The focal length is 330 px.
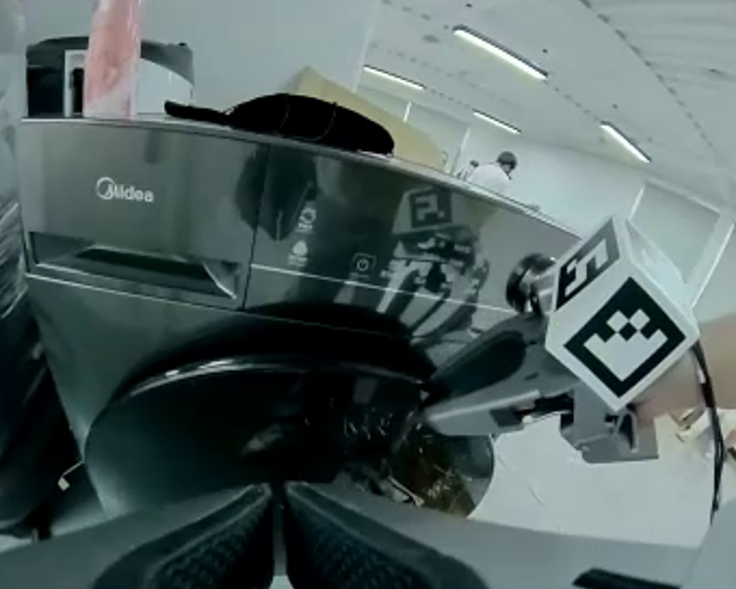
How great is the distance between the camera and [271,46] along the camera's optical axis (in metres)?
1.257

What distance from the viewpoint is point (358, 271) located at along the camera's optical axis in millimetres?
271

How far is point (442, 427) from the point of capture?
0.249m

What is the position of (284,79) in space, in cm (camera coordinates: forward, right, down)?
(135.3, -32.5, -100.1)

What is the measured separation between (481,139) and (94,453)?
23.554 ft

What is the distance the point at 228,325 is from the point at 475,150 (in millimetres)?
6883

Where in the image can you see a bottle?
(117, 1)

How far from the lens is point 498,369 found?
0.963 ft

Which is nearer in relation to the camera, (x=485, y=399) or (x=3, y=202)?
(x=485, y=399)

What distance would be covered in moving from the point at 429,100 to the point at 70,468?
679.4cm

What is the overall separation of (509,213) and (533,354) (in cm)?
12.6

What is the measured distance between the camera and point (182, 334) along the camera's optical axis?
0.830 ft

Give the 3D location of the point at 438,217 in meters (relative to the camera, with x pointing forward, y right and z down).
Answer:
(0.272, 0.057, -0.062)

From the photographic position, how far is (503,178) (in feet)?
12.878

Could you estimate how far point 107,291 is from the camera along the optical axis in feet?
0.712

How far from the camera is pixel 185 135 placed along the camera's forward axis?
191 mm

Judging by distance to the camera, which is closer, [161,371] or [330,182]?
[330,182]

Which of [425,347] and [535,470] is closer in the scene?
[425,347]
